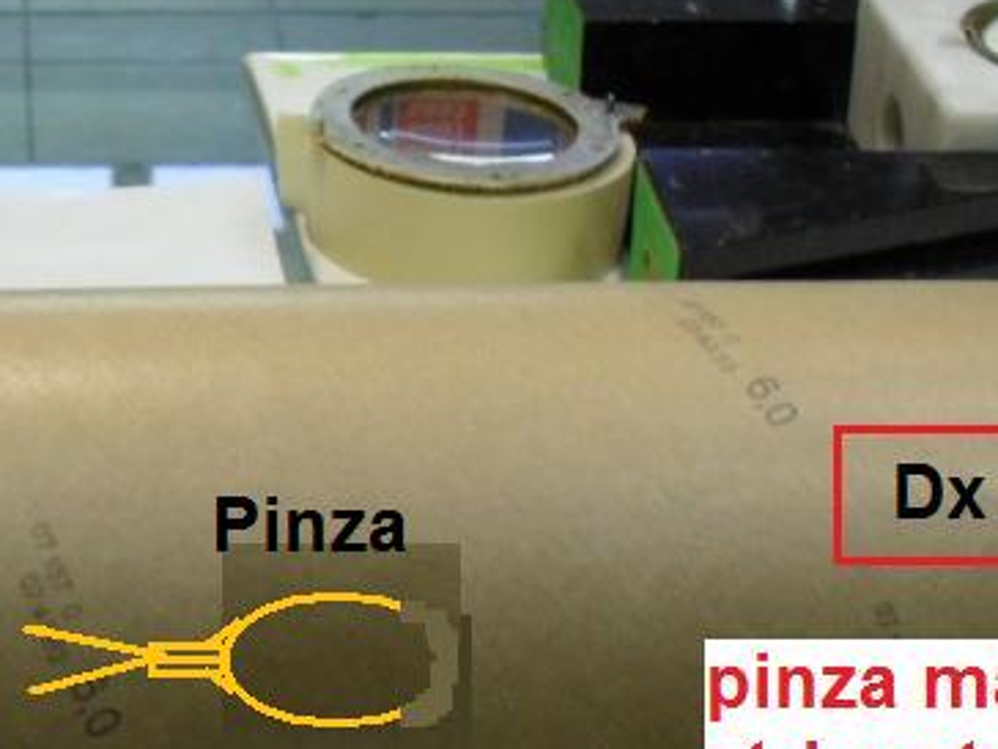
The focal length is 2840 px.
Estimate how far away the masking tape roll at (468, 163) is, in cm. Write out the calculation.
Opposite edges: (305, 175), (632, 175)
Physical size ≈ 11.4 cm
Size in pixels = 632 − 305 = 327 px
Depth = focal length × physical size ÷ size in pixels = 2840 × 11.4 ÷ 327 = 99.0 cm
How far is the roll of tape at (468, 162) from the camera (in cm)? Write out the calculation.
Opposite edges: (306, 170), (634, 170)
Physical size ≈ 11.5 cm
Size in pixels = 634 − 306 = 328 px
Depth = focal length × physical size ÷ size in pixels = 2840 × 11.5 ÷ 328 = 99.6 cm
